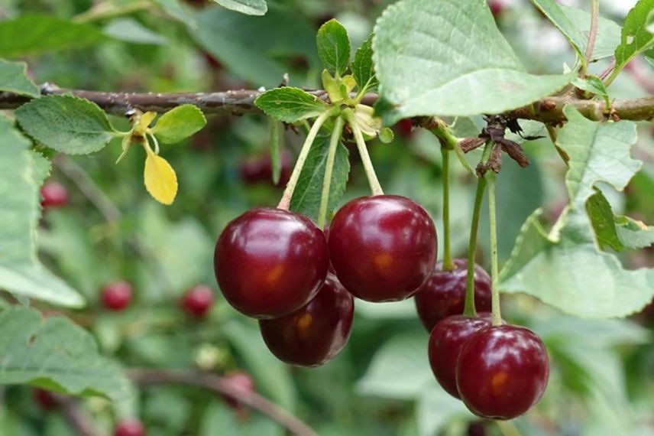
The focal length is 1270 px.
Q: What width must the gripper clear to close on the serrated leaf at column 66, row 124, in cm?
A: Best guess: 1.1cm.
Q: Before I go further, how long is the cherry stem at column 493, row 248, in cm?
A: It comes to about 2.9cm.
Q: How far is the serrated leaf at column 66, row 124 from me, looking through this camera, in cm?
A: The depth is 24.5cm.
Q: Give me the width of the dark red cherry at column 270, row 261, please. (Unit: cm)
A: Probably around 2.0cm.
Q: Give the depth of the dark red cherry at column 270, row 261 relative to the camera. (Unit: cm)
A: The camera is 22.7cm from the dark red cherry at column 270, row 261.
